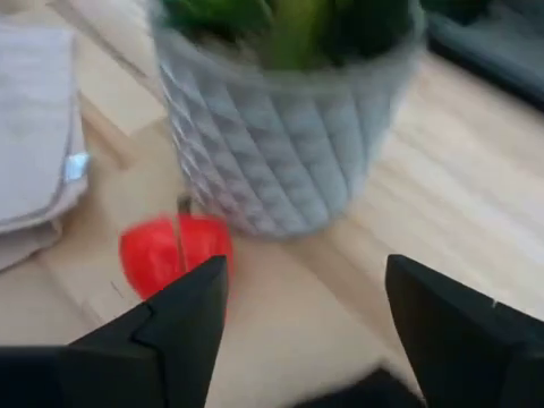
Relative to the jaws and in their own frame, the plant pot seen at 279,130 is 0.4 inches to the left, 1.2 inches up and 2.5 inches forward.
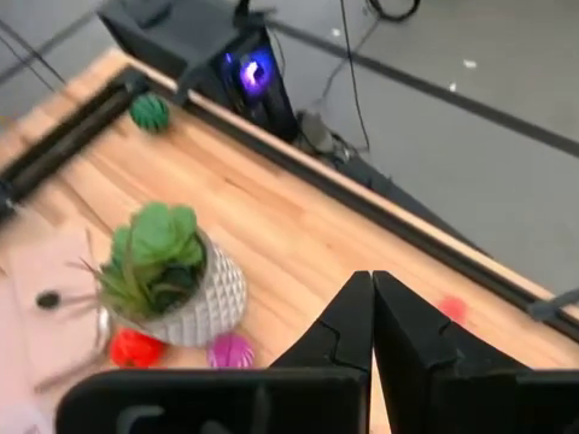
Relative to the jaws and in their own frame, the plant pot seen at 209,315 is 6.2 inches to the left, 7.9 inches down and 11.2 inches forward.
